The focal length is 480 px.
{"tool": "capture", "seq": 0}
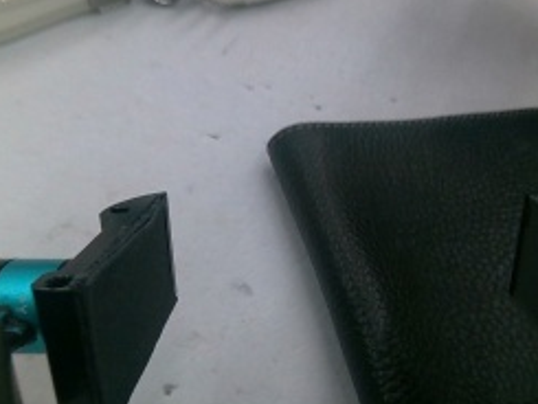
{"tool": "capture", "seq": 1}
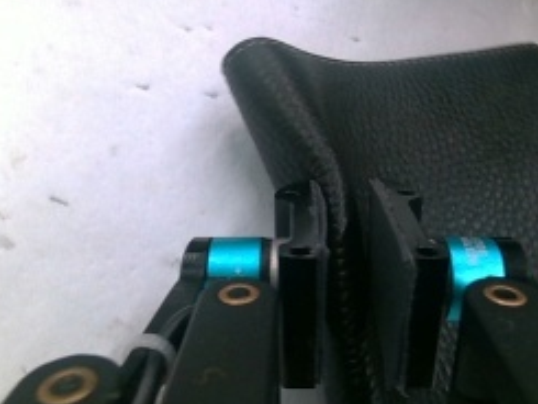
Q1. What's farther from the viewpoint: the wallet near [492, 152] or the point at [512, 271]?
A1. the wallet near [492, 152]

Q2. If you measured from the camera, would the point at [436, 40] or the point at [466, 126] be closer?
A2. the point at [466, 126]

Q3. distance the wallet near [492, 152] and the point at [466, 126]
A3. approximately 1 centimeter

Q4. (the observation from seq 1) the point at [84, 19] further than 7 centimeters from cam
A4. yes

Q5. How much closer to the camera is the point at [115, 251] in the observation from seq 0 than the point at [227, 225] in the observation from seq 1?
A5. 4 centimeters

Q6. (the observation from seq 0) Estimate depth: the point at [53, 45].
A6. approximately 18 centimeters

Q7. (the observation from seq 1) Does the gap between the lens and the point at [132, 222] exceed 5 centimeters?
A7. yes

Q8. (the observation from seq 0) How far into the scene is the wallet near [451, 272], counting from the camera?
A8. approximately 12 centimeters

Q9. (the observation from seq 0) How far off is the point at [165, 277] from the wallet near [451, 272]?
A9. approximately 8 centimeters

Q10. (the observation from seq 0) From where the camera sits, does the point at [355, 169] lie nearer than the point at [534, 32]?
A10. yes

